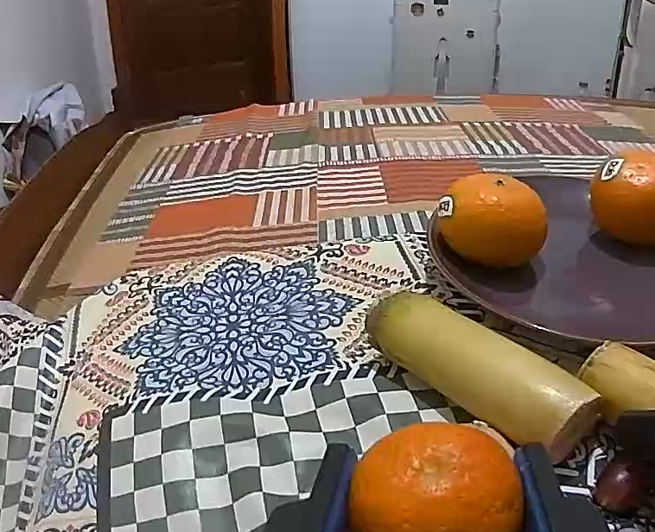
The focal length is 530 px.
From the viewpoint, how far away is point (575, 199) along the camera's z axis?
35.4cm

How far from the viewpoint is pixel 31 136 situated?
62.85 inches

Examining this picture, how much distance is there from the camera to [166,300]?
1.089 ft

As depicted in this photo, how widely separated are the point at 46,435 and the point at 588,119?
1.29 meters

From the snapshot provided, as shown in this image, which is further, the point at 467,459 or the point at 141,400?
the point at 141,400

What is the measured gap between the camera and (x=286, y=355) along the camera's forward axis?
0.895ft

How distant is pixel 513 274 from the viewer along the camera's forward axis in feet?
0.96

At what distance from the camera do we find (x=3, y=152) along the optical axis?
63.28 inches

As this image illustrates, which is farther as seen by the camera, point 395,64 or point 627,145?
point 395,64

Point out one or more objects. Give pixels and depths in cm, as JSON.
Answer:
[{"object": "purple plate", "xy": [652, 308], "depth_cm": 25.4}, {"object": "patterned cloth", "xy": [231, 321], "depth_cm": 30.4}]

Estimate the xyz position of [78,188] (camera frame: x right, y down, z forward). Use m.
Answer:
(-0.508, -0.163, 0.983)

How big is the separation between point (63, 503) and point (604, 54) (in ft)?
8.11

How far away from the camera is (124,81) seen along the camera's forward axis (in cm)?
258.8

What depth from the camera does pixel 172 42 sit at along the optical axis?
8.192ft

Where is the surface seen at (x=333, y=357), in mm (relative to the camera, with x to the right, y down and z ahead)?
(3, 46, 266)

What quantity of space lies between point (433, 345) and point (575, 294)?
4.16 inches

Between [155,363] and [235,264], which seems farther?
[235,264]

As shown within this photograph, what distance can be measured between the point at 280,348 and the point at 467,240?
4.55 inches
